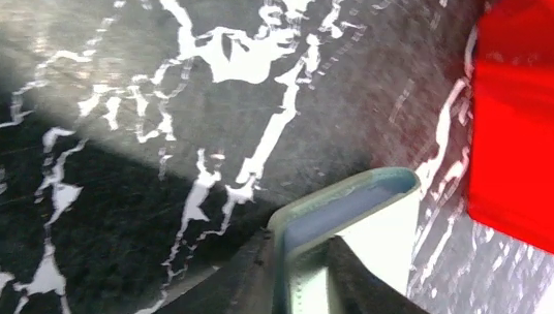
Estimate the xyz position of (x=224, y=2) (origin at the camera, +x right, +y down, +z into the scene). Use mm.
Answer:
(-13, -38, 113)

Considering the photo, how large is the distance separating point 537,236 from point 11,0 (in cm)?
27.4

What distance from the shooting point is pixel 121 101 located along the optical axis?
0.338 ft

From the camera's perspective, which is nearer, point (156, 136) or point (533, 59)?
point (156, 136)

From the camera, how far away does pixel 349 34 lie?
0.15 metres

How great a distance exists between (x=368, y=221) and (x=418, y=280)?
150mm

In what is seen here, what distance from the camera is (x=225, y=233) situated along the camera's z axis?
13.9cm

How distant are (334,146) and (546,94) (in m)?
0.11

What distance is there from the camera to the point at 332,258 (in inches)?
4.54

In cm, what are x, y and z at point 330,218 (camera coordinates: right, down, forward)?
(1.8, 2.1, 14.9)

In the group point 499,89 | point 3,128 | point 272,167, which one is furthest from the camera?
point 499,89

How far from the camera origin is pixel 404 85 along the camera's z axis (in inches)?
7.26

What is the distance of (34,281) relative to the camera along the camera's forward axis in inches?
4.01

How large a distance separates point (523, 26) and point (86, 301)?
19.8 centimetres

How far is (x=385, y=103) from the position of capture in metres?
0.18

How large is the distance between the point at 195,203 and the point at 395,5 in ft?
0.33

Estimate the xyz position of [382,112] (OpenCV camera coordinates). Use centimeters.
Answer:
(4.3, -1.8, 17.9)

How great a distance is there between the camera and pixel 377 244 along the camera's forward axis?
6.11 inches

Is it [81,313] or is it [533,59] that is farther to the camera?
[533,59]

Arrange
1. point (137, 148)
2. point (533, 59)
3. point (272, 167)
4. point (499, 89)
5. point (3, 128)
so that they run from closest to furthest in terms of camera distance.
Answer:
point (3, 128), point (137, 148), point (272, 167), point (533, 59), point (499, 89)

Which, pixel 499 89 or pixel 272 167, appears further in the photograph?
pixel 499 89

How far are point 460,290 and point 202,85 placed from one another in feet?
1.04

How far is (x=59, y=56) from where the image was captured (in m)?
0.09
